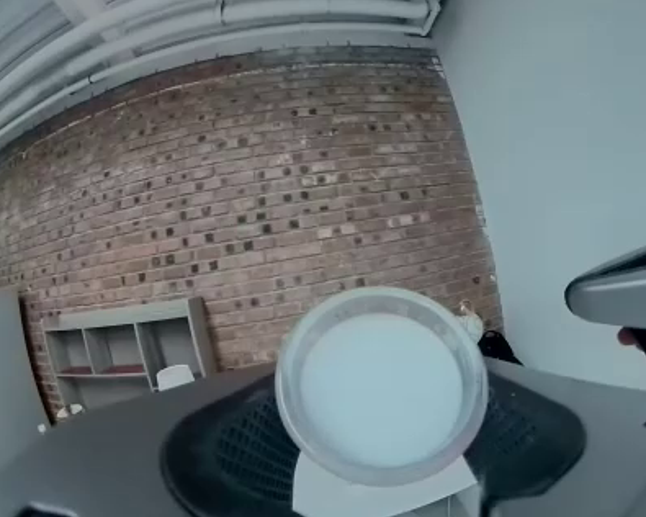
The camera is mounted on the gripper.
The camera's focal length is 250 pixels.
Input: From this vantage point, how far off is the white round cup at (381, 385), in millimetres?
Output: Close to 68 millimetres.
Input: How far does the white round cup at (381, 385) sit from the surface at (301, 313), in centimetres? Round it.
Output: My estimate is 100 centimetres.
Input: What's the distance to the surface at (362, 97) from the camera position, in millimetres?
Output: Around 1081 millimetres.
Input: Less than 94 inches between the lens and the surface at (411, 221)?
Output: Yes
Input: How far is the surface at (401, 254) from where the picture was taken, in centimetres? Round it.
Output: It's 105 centimetres away.
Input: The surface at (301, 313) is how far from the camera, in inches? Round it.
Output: It's about 41 inches away.
